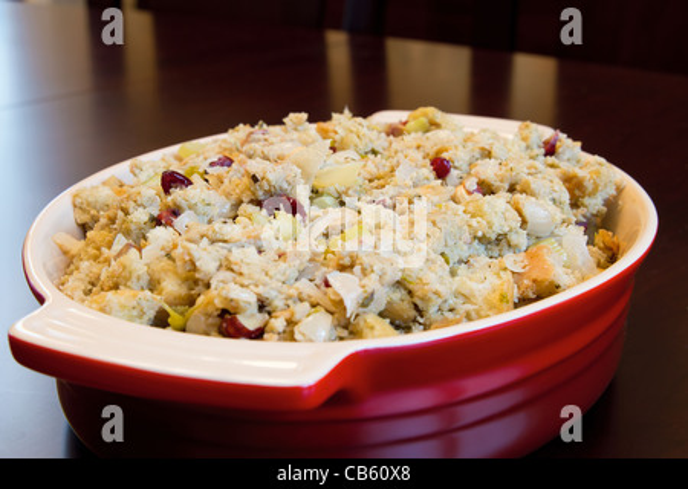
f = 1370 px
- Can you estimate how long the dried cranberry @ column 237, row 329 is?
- 15 mm.
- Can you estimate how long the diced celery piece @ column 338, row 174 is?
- 21 mm.
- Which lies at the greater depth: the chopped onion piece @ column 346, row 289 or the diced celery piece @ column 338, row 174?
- The diced celery piece.
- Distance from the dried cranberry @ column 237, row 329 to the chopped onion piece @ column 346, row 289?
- 40 mm.
